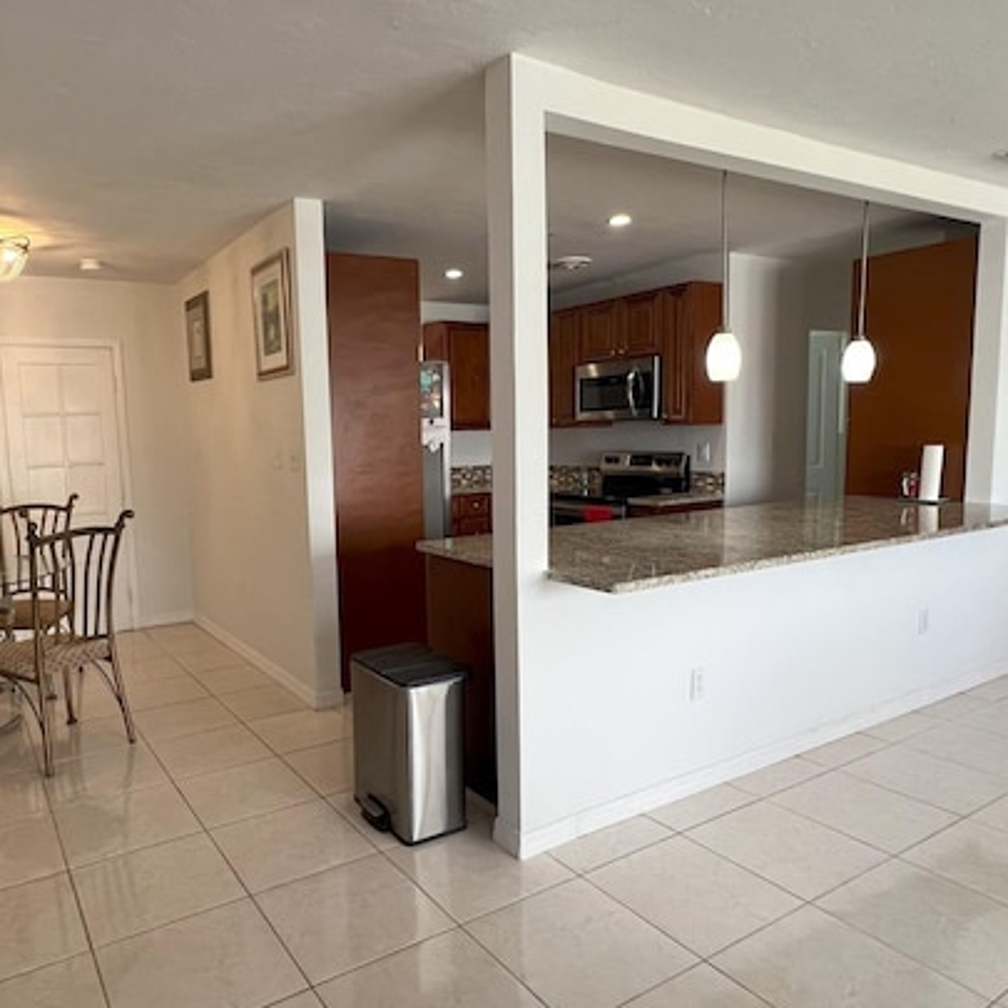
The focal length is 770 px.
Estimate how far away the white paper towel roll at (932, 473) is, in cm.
377.9
